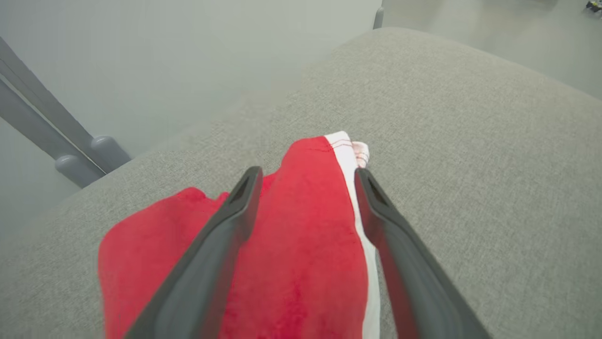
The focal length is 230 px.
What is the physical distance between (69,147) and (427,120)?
0.60 m

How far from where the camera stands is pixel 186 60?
47.7 centimetres

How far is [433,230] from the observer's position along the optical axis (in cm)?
17.5

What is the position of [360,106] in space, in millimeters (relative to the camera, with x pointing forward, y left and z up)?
(274, -72, 67)

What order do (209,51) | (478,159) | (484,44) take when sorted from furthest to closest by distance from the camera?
(484,44) > (209,51) > (478,159)

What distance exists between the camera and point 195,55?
1.585 ft

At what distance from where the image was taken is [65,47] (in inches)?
13.16

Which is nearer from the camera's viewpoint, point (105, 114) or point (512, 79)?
point (512, 79)

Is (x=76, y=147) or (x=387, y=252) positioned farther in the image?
(x=76, y=147)

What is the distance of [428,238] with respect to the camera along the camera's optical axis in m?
0.17

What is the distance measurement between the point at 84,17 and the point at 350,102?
1.384 ft

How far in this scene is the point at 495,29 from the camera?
1.46m

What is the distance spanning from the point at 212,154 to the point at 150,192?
66mm

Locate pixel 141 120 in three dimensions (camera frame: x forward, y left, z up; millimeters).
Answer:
(481, 339, 88)

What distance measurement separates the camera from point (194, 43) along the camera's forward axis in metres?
0.47

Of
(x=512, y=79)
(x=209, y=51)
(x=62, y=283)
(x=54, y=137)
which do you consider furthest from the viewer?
(x=209, y=51)

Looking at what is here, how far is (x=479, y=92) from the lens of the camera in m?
0.29

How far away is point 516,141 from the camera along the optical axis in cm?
23.7

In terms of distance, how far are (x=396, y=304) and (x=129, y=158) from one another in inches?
23.35

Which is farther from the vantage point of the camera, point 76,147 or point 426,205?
point 76,147

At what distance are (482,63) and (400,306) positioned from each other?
43.2 centimetres

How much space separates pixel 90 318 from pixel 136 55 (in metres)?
0.43

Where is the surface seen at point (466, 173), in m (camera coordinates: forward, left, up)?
(0.209, -0.153, -0.011)
